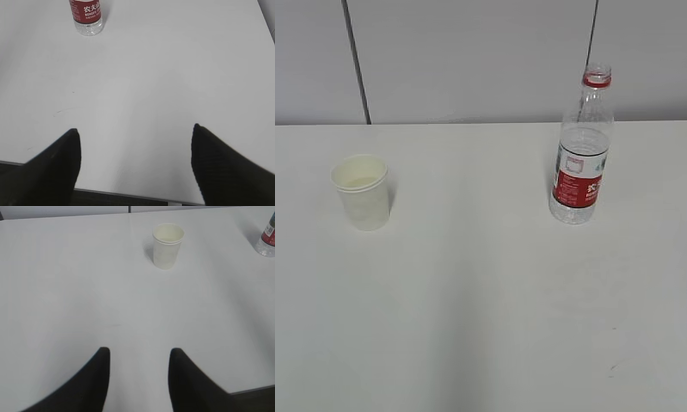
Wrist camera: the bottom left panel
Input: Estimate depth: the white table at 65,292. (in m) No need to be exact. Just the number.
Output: 0.46
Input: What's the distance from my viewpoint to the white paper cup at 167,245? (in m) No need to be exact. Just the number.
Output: 0.45
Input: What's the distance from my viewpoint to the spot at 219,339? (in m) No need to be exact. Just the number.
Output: 0.39
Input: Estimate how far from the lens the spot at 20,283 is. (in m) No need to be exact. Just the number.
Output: 0.47
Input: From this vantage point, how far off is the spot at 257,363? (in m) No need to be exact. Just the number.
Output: 0.36
